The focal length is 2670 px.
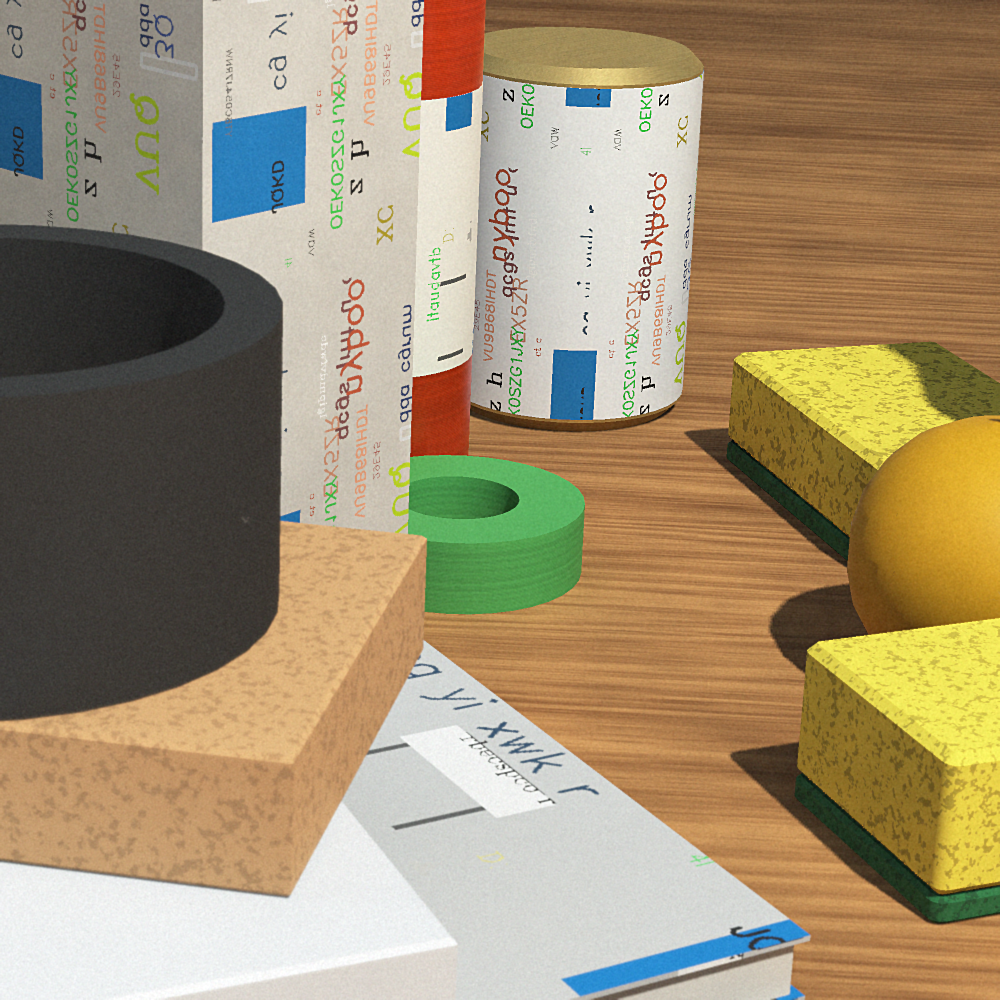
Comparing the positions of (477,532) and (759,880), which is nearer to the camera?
(759,880)

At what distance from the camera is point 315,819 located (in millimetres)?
387

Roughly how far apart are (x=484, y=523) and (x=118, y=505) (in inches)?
11.99

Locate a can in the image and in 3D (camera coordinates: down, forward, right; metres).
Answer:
(584, 226), at (-0.080, 0.778, 0.025)

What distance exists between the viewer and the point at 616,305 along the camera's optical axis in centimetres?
78.8

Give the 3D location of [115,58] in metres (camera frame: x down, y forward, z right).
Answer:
(-0.091, 0.550, -0.079)

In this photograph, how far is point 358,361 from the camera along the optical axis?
59.2cm

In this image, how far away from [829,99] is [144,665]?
956 mm

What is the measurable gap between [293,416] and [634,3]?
3.253ft

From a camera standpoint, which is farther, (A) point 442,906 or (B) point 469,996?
(A) point 442,906

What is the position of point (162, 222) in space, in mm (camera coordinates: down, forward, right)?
(-57, 553, -70)

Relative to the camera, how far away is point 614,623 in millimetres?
665

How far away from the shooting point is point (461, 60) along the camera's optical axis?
695mm

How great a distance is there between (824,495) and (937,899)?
8.29 inches

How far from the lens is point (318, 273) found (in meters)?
0.574

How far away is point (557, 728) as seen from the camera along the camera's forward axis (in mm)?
605

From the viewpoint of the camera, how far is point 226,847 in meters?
0.375

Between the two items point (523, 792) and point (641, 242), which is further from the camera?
point (641, 242)
